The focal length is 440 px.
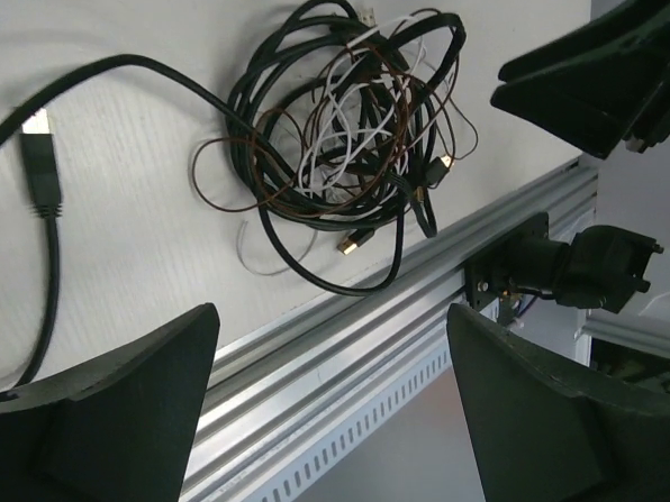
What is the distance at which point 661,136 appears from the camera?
0.257 m

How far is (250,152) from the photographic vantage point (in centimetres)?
27.9

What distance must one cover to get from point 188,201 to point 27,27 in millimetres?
113

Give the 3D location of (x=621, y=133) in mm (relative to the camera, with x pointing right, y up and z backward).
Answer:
(171, 71, -265)

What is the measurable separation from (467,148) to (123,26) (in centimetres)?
34.6

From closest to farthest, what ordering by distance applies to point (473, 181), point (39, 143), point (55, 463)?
point (55, 463), point (39, 143), point (473, 181)

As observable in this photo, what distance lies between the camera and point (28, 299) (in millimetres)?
222

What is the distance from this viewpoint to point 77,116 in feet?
0.736

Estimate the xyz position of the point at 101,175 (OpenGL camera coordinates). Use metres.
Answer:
(-0.129, 0.041, -0.236)

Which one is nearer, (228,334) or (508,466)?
(508,466)

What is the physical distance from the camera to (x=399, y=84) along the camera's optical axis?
31.8cm

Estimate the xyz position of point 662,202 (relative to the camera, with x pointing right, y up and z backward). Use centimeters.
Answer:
(52.8, 7.8, -71.0)

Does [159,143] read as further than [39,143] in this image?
Yes

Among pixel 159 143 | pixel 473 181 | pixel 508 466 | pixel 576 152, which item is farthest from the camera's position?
pixel 576 152

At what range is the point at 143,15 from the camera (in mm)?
238

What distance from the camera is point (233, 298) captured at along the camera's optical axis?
30.5 centimetres

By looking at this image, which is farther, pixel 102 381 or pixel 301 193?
pixel 301 193

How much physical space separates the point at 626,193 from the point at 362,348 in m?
0.604

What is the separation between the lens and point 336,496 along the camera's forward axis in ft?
1.414

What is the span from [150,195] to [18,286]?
8.2 cm

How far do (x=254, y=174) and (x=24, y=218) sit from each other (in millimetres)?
128

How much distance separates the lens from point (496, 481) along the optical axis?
0.334ft

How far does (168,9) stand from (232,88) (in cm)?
5.4
